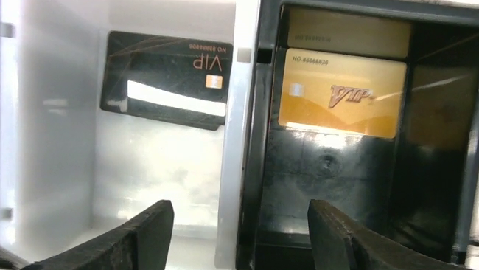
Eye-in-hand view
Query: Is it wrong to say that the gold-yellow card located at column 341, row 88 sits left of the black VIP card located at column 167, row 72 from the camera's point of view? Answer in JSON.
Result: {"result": "yes"}
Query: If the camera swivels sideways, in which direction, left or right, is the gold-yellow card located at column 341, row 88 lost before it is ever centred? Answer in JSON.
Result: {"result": "left"}
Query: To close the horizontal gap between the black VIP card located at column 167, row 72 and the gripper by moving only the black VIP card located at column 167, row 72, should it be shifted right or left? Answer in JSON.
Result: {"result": "right"}
